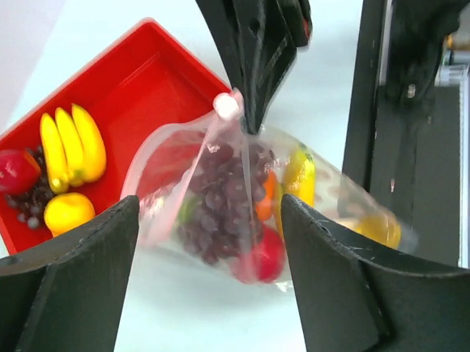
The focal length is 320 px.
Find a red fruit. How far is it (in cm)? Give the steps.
Location: (13, 171)
Opposite edges: (4, 193), (21, 151)
Size in pixels = sqrt((21 - 4)^2 + (193 - 151)^2) = 45 px
Real size ≈ 7.4 cm
Distance = focal length * real size / size in pixels = 320 * 7.4 / 45 = 52.6 cm
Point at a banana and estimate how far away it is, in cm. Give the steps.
Location: (51, 140)
Opposite edges: (44, 155), (64, 151)
Size in pixels = sqrt((64 - 44)^2 + (155 - 151)^2) = 20 px
Real size ≈ 3.6 cm
Distance = focal length * real size / size in pixels = 320 * 3.6 / 20 = 57.6 cm
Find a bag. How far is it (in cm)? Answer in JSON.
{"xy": [209, 182], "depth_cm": 27.9}
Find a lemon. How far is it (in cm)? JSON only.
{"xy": [69, 210], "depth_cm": 51.0}
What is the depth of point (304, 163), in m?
0.304
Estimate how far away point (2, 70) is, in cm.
67.3
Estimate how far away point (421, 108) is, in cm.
50.2
